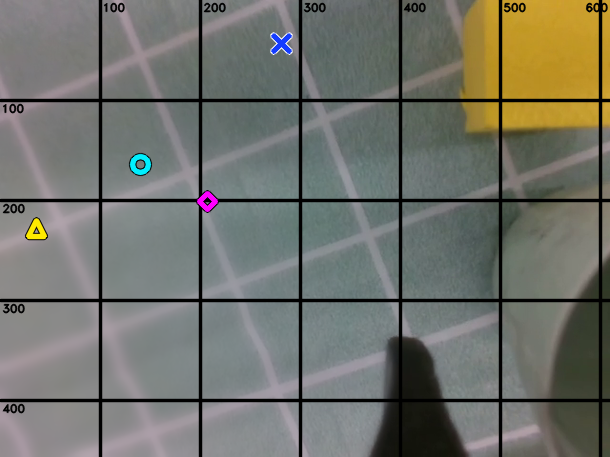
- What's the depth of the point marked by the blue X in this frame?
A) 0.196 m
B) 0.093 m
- A)
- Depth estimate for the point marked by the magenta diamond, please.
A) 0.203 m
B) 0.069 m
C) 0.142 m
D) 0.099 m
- A)
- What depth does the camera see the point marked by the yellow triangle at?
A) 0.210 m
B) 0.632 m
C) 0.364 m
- A)
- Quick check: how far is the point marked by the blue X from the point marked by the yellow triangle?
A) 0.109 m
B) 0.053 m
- A)
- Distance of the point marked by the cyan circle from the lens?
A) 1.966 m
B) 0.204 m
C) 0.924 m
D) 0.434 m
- B)
